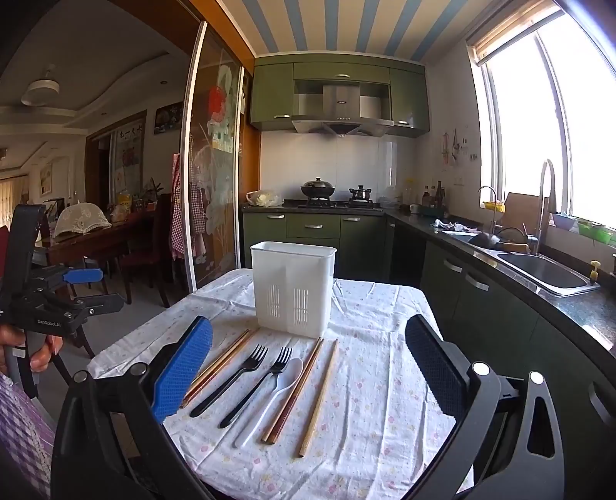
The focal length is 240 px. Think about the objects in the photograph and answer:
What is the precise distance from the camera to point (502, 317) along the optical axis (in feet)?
1.556

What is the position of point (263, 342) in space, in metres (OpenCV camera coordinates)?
(-0.074, 0.156, 0.394)

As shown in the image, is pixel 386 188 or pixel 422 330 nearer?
pixel 422 330

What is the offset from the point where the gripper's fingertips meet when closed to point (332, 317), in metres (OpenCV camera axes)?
(0.055, 0.096, 0.354)

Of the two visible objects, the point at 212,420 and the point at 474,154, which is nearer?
the point at 212,420

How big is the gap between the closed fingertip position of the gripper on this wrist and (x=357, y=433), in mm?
202

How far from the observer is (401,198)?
7.918 ft

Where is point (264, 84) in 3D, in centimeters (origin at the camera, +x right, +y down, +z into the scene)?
(-40.6, -165.8, 186.6)

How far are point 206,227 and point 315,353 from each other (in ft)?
4.440

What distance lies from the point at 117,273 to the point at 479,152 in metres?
3.966

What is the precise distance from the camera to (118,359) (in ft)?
0.931

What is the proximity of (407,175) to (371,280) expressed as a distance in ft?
4.128

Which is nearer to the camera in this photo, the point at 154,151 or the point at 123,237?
the point at 123,237

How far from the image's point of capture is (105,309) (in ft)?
0.509

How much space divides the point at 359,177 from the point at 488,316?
6.979ft

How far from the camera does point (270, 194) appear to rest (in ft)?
6.945

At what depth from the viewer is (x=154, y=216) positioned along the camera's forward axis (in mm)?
1602

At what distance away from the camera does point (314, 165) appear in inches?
95.31

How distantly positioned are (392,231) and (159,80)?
3.408 meters

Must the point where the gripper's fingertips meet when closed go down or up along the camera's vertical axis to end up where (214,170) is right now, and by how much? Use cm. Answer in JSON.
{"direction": "up", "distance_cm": 62.4}

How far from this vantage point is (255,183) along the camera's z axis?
241.0 centimetres

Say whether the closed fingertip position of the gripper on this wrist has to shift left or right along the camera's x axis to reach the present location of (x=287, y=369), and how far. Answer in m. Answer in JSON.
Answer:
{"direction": "left", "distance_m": 0.028}

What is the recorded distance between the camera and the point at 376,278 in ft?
7.004

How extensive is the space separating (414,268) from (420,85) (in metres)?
1.894

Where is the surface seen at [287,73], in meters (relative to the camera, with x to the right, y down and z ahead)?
(-0.179, -1.756, 1.813)

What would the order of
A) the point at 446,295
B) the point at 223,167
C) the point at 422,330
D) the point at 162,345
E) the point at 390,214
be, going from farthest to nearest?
the point at 390,214
the point at 223,167
the point at 446,295
the point at 162,345
the point at 422,330

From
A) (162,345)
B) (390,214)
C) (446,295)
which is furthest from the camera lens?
(390,214)
